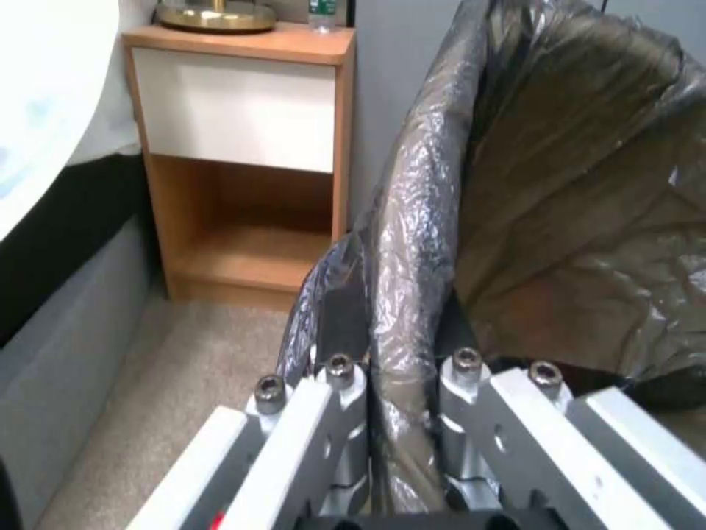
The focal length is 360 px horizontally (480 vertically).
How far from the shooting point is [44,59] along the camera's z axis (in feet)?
1.415

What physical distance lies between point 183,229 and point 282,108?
36.8cm

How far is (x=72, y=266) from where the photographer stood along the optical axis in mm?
565

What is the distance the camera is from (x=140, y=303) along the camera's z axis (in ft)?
2.401

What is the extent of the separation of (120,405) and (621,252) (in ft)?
2.474

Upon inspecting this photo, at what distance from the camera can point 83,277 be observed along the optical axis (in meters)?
0.583

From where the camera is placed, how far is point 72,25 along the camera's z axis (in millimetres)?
467

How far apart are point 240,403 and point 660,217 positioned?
651 millimetres

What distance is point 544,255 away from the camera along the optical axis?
0.746ft

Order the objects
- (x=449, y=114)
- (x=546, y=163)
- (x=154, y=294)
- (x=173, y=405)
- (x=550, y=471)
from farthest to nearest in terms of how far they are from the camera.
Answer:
(x=154, y=294), (x=173, y=405), (x=546, y=163), (x=449, y=114), (x=550, y=471)

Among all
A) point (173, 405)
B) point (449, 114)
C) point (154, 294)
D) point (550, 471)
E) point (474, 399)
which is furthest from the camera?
point (154, 294)

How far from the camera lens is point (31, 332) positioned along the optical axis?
0.496 m

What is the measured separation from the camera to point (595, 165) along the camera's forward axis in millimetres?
203

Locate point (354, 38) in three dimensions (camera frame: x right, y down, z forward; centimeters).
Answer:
(0.8, -42.5, 88.9)

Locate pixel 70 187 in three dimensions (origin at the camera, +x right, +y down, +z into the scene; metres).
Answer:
(-0.432, -0.092, 0.547)

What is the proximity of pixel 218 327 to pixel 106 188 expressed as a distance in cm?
30.3

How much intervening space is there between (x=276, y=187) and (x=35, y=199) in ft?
2.191

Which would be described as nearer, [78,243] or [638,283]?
[638,283]

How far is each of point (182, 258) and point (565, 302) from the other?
32.96 inches

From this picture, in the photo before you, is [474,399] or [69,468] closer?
[474,399]

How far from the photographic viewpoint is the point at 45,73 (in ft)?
1.404

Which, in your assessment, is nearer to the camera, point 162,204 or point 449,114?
point 449,114

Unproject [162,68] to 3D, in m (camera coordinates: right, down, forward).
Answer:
(-0.346, -0.273, 0.653)
